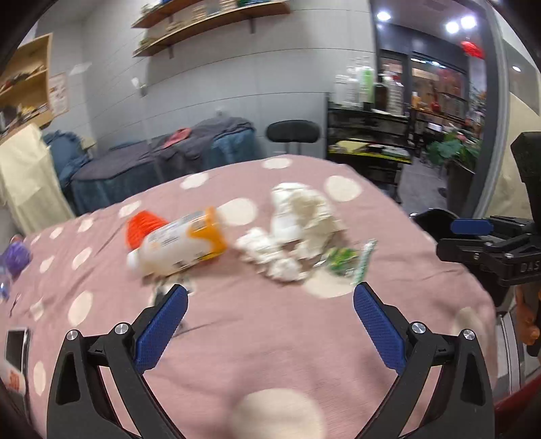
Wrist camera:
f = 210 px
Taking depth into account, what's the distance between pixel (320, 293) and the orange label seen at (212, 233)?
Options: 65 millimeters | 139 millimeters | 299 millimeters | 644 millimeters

139 millimeters

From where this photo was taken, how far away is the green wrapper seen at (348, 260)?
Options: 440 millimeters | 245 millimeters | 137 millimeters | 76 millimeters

245 millimeters

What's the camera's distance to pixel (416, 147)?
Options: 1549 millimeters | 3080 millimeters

3080 millimeters

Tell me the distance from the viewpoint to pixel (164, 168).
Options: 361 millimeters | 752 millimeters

752 millimeters

